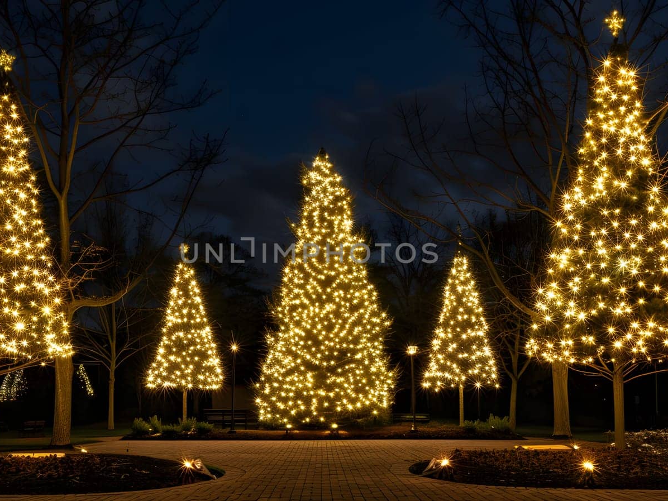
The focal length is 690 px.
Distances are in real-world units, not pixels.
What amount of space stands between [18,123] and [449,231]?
1145 cm

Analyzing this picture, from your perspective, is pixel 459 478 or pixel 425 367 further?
pixel 425 367

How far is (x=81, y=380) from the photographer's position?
36.1m

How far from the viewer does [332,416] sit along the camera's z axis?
23656 millimetres

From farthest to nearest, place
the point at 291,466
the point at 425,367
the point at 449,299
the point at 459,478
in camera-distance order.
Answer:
1. the point at 425,367
2. the point at 449,299
3. the point at 291,466
4. the point at 459,478

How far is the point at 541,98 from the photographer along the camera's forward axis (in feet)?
63.9

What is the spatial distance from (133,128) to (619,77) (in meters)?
12.8

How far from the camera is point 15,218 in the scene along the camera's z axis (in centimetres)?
1444

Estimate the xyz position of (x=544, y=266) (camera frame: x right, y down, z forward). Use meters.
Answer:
(6.96, 0.54, 23.04)

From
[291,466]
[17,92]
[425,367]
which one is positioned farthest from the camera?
[425,367]

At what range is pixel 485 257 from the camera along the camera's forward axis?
784 inches

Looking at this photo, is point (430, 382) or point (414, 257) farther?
point (414, 257)

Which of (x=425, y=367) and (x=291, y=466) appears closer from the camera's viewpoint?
(x=291, y=466)

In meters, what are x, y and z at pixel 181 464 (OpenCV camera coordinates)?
(-2.71, 3.82, 12.13)

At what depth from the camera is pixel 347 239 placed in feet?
82.4

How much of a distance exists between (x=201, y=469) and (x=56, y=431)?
27.4 feet

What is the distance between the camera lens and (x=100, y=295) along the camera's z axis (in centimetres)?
3382

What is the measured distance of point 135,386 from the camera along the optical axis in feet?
129

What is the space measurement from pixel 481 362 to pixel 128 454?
1693 cm

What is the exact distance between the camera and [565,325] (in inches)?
562

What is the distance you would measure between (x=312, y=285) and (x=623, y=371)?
11.6m

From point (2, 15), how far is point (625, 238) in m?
16.2

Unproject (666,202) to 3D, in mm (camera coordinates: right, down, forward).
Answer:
(6631, -957, 13998)
